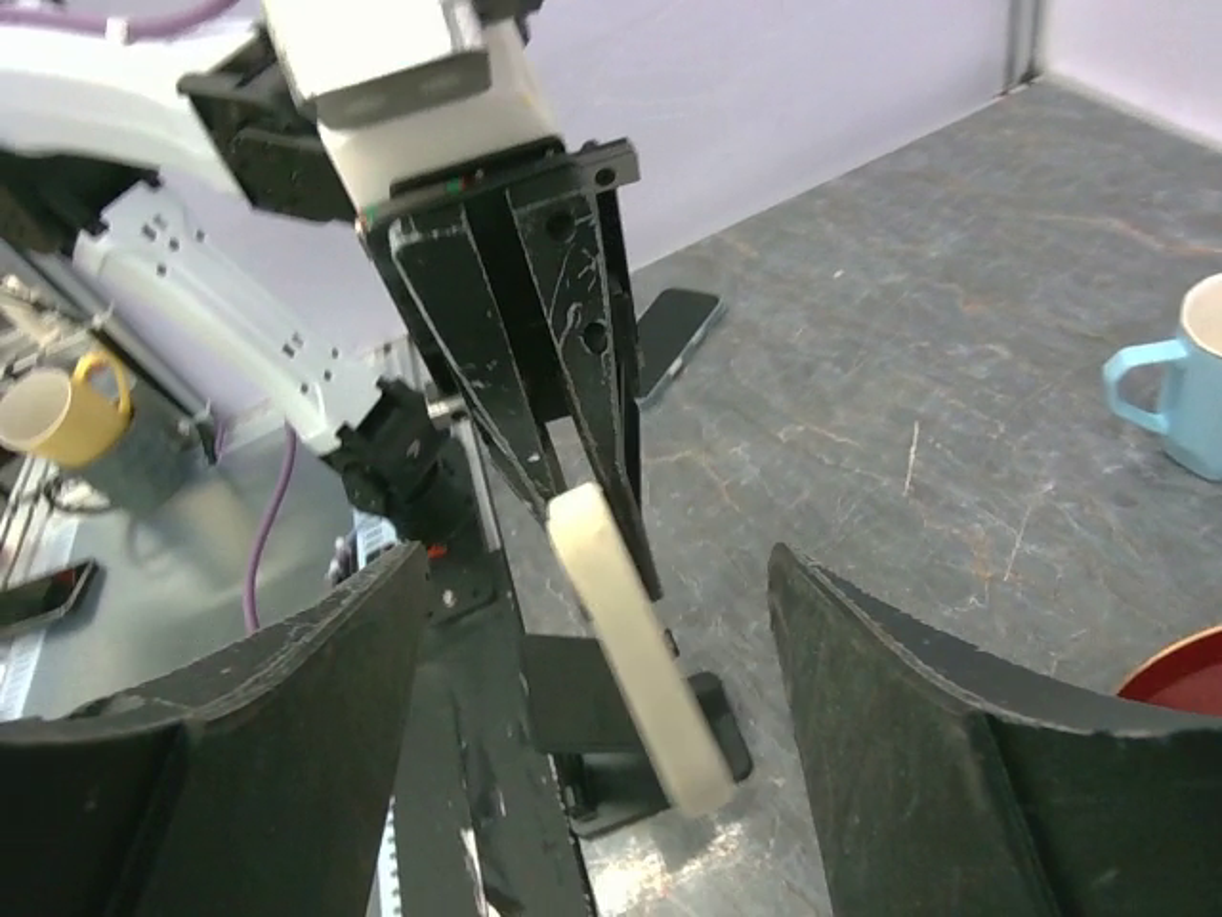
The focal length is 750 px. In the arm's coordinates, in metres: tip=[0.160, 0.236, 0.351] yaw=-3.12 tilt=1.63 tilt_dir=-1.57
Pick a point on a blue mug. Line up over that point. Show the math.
Blue mug: at (1186, 419)
Spot straight below the gripper: (607, 581)
Offset right in the image ≈ 0.278 m
Offset up in the image ≈ 0.228 m
Image right, in the arm's axes = (cos(yaw), sin(yaw)) = (cos(-3.12), sin(-3.12)) = (-1.000, -0.022)
Image up, in the arm's axes = (-sin(yaw), cos(yaw)) = (0.022, -1.000)
Move = offset right · image right + offset up · image up = 0.278 · (-1.000, -0.022) + 0.228 · (0.022, -1.000) = (-0.273, -0.234) m
Goal = tip + move = (0.160, 0.236) + (-0.273, -0.234) = (-0.113, 0.002) m
Distance to move = √((-0.273)² + (-0.234)²) = 0.360 m
Lined up to begin with (within 0.02 m)? 0.360 ≥ 0.02, so no
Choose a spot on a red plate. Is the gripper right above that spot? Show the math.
Red plate: at (1180, 679)
Spot straight below the gripper: (607, 581)
Offset right in the image ≈ 0.223 m
Offset up in the image ≈ 0.098 m, ignoring height (the point only appears below the landing spot because of the viewpoint)
Image right, in the arm's axes = (cos(yaw), sin(yaw)) = (cos(-3.12), sin(-3.12)) = (-1.000, -0.022)
Image up, in the arm's axes = (-sin(yaw), cos(yaw)) = (0.022, -1.000)
Move = offset right · image right + offset up · image up = 0.223 · (-1.000, -0.022) + 0.098 · (0.022, -1.000) = (-0.221, -0.103) m
Goal = tip + move = (0.160, 0.236) + (-0.221, -0.103) = (-0.061, 0.133) m
Distance to move = √((-0.221)² + (-0.103)²) = 0.244 m
Lined up (within 0.02 m)? 0.244 ≥ 0.02, so no
